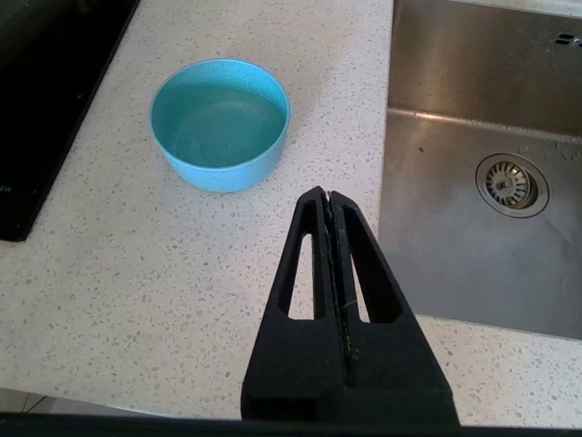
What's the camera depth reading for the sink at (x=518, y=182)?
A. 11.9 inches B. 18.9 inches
B. 18.9 inches
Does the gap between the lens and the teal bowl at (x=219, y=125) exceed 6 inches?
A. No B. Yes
B. Yes
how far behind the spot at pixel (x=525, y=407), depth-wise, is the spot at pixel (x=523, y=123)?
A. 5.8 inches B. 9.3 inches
B. 9.3 inches
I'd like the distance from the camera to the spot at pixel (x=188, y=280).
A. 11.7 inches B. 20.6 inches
A. 11.7 inches
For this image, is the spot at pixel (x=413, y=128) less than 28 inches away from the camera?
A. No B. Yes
B. Yes
